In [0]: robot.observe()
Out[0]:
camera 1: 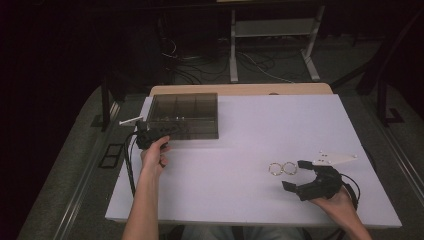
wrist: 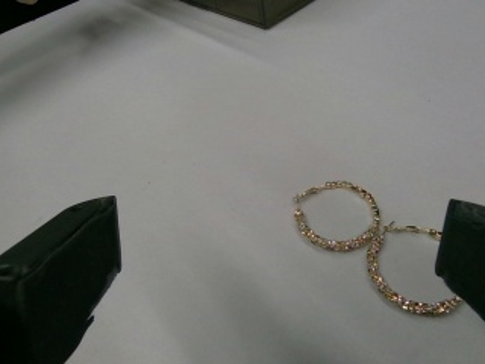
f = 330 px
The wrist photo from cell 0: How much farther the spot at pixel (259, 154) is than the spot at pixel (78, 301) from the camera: 14 cm.
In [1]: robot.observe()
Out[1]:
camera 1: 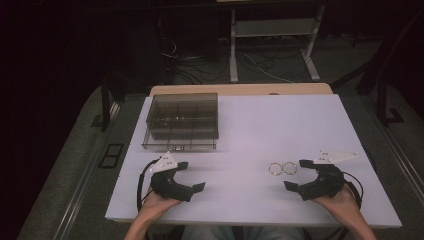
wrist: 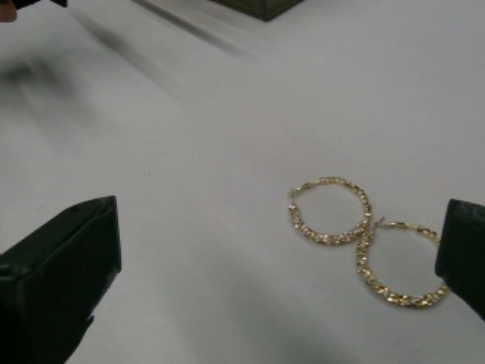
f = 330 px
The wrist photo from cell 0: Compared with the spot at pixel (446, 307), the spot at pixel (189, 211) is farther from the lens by 6 cm.
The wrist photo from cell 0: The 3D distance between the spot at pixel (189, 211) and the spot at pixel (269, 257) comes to 6 cm.
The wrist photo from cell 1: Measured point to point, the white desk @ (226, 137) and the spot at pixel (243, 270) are 10 cm apart.
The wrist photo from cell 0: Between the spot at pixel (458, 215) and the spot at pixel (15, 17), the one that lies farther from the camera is the spot at pixel (15, 17).
